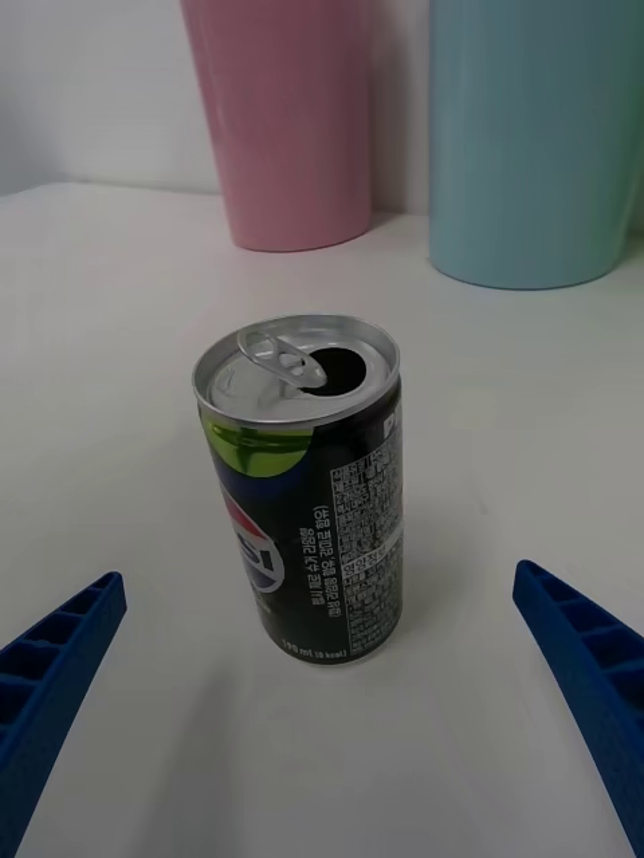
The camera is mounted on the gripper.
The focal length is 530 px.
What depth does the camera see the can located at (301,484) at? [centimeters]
Approximately 12.4 cm

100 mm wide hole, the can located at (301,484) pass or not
Yes

